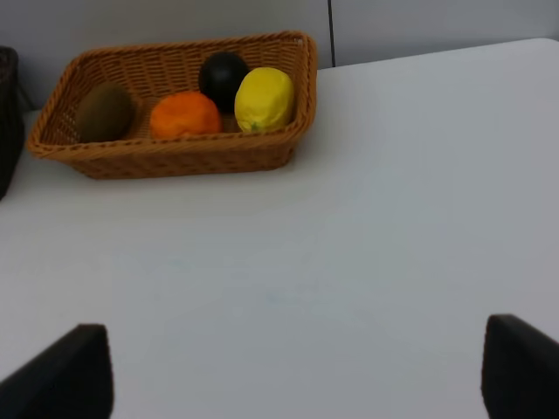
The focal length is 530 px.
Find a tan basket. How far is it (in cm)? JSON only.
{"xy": [154, 72], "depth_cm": 66.3}
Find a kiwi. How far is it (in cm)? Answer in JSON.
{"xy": [106, 111], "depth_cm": 60.3}
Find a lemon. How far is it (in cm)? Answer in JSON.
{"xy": [265, 96], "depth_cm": 53.8}
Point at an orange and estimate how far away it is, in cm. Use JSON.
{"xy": [183, 113], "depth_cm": 54.7}
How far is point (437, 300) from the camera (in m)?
0.428
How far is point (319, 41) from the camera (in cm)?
70.6
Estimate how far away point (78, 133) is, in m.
0.598
